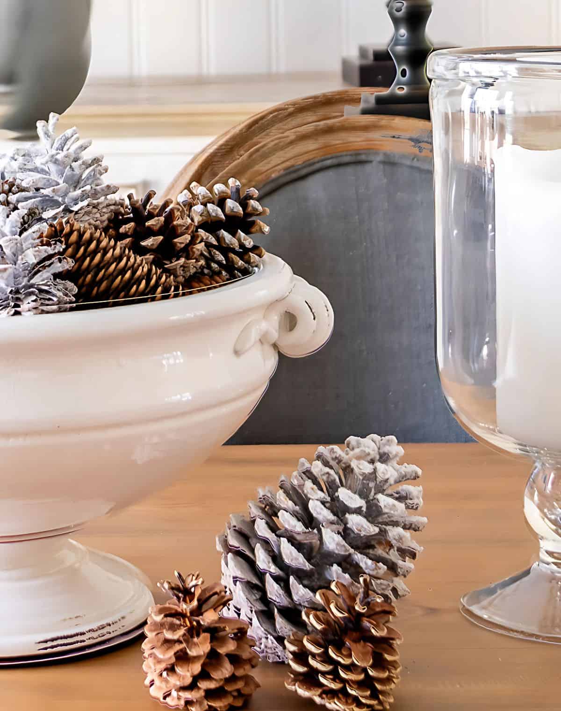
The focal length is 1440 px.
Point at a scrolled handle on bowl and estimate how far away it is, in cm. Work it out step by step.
Location: (292, 323)
Endpoints: (234, 350), (330, 305)
Size in pixels = sqrt((330 - 234)^2 + (350 - 305)^2) = 106 px
Real size ≈ 5.9 cm
Distance = focal length * real size / size in pixels = 1440 * 5.9 / 106 = 80.2 cm
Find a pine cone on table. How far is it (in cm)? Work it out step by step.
Location: (321, 537)
Endpoints: (230, 611), (415, 466)
Size in pixels = sqrt((415 - 230)^2 + (611 - 466)^2) = 235 px
Real size ≈ 12.3 cm
Distance = focal length * real size / size in pixels = 1440 * 12.3 / 235 = 75.4 cm
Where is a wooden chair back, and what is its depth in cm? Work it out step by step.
Location: (347, 257)
Endpoints: (312, 98), (381, 434)
Size in pixels = sqrt((381 - 312)^2 + (434 - 98)^2) = 343 px
Real size ≈ 32.6 cm
Distance = focal length * real size / size in pixels = 1440 * 32.6 / 343 = 136.9 cm
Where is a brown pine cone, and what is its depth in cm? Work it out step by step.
Location: (108, 266)
Endpoints: (46, 232), (169, 297)
Size in pixels = sqrt((169 - 46)^2 + (297 - 232)^2) = 139 px
Real size ≈ 7.0 cm
Distance = focal length * real size / size in pixels = 1440 * 7.0 / 139 = 72.5 cm
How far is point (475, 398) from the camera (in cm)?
78.4
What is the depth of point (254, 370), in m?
0.77
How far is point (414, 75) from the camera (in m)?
1.65
